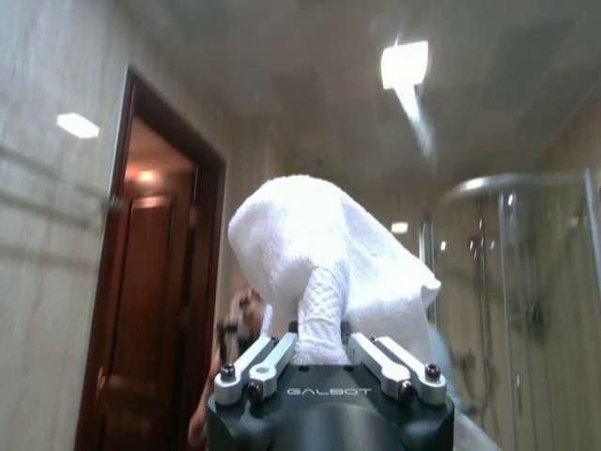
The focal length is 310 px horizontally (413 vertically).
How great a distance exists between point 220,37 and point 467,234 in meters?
2.158

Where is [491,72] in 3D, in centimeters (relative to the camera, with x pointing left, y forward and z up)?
(-101.4, 166.3, 62.6)

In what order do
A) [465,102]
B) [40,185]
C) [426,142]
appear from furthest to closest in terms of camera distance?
[426,142], [465,102], [40,185]

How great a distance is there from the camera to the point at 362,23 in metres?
1.449

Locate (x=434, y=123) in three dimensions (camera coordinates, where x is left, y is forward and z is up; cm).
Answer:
(-86.8, 205.8, 51.9)

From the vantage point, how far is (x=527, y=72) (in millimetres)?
1650

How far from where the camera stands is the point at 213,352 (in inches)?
73.27

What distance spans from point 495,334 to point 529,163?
104.2 cm

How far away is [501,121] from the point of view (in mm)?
1995

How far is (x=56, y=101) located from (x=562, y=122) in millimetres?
2709

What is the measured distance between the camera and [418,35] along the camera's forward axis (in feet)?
4.880

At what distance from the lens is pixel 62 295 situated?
108.2 centimetres

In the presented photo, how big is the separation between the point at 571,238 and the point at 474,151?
75.3cm

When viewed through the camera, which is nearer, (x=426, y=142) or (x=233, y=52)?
(x=233, y=52)

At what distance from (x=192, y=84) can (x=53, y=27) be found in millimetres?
755

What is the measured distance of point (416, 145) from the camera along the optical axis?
7.437 feet

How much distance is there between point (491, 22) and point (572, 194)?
3.241 ft

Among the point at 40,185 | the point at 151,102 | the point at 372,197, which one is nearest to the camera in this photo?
the point at 40,185

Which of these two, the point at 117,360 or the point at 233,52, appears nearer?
the point at 233,52

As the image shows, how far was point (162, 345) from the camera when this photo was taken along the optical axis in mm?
1904

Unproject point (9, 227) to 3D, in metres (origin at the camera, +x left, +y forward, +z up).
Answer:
(0.920, 0.943, -0.005)

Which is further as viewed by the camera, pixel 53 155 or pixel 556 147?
pixel 556 147

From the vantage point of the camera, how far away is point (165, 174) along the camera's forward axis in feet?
7.035
